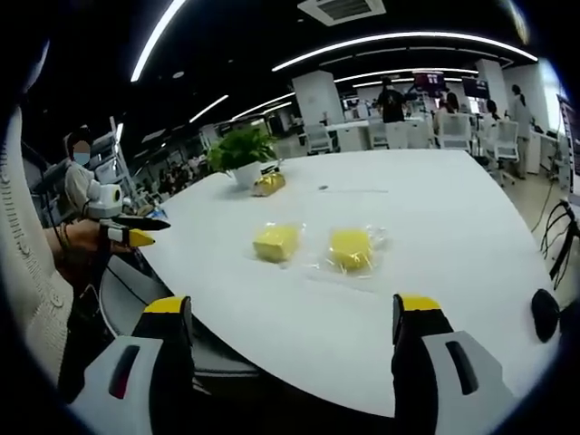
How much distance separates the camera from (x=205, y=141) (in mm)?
5031

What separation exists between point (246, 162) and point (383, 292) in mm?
841

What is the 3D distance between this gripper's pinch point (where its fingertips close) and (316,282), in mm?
216

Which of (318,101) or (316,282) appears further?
(318,101)

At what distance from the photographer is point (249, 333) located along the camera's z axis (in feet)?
0.86

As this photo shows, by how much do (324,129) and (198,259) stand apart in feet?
10.96

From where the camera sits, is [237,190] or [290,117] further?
[290,117]

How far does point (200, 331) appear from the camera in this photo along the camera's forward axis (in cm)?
28.3

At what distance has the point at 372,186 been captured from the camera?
0.62 m

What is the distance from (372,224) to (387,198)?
0.457 ft

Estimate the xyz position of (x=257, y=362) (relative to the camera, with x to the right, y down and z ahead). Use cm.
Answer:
(-4.8, 21.3, 21.2)

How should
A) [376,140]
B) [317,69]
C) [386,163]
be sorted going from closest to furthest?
[386,163], [376,140], [317,69]

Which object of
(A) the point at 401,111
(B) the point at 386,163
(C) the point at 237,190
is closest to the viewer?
(B) the point at 386,163

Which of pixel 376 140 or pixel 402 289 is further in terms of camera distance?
pixel 376 140

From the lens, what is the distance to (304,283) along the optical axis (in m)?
0.34

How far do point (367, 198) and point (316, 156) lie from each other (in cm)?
80.0

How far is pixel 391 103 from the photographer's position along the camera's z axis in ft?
7.08

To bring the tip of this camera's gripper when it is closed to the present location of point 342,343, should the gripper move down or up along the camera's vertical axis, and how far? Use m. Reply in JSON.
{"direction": "down", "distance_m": 0.121}

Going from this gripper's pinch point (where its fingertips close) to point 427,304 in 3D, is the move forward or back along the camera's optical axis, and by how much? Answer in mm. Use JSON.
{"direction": "back", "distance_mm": 57}

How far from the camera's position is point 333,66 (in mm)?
4441

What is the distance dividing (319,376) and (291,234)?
0.30 metres

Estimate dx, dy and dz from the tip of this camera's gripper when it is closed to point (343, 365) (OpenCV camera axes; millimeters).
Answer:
(55, 137, 52)

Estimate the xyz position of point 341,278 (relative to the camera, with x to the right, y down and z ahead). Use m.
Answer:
(0.088, 0.115, 0.319)

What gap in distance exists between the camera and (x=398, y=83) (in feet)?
13.08

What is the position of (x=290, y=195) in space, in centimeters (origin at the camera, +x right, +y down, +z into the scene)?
(-0.4, -7.4, 75.0)

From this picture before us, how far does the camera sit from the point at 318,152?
11.710 ft

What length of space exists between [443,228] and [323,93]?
225.08 inches
